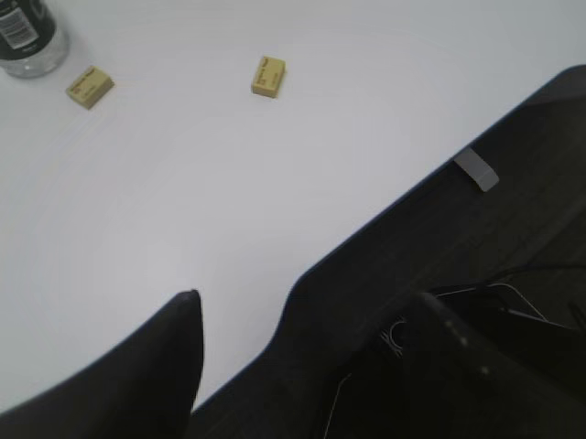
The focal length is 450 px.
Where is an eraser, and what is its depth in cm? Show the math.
Pixel: (88, 89)
Opposite edges: (77, 100), (104, 73)
Size in pixels = √((104 - 77)² + (100 - 73)²) = 38 px
Real size ≈ 3.2 cm
Depth = focal length · real size / size in pixels = 450 · 3.2 / 38 = 37.9 cm
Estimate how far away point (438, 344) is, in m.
0.095
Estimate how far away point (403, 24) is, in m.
0.424
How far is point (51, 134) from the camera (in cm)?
36.3
